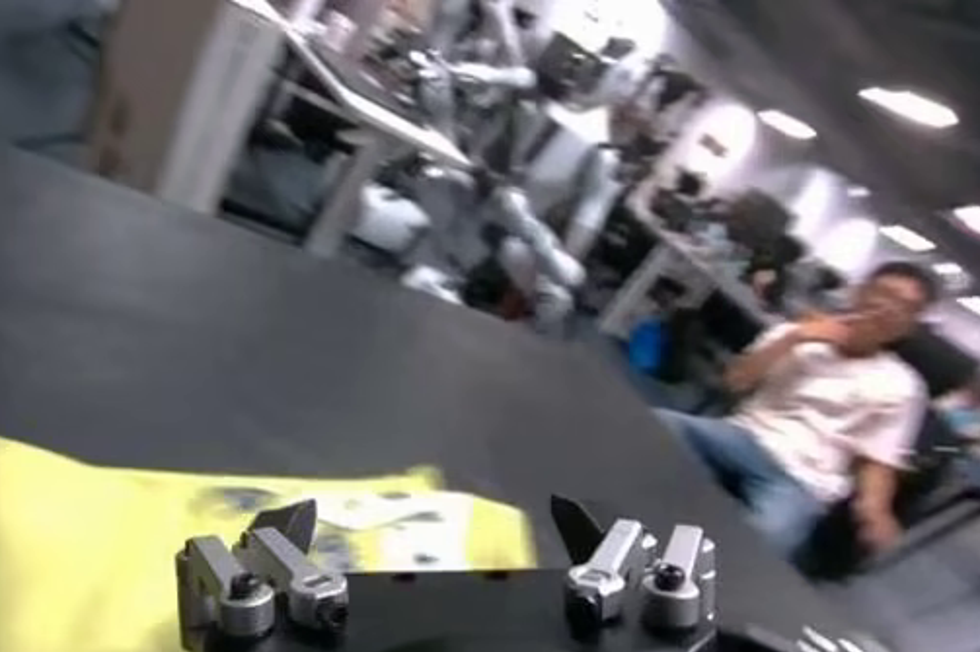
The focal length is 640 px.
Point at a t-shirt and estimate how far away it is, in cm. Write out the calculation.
Pixel: (832, 411)
Endpoints: (792, 473), (890, 355)
Apparent size = √((890 - 792)² + (473 - 355)²) = 153 px
Real size ≈ 44.2 cm
Depth = focal length × real size / apparent size = 640 × 44.2 / 153 = 184.9 cm
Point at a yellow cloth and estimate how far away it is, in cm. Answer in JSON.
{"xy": [45, 629], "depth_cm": 22.3}
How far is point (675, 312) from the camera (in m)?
4.098
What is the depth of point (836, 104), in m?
5.197
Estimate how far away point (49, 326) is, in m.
0.368
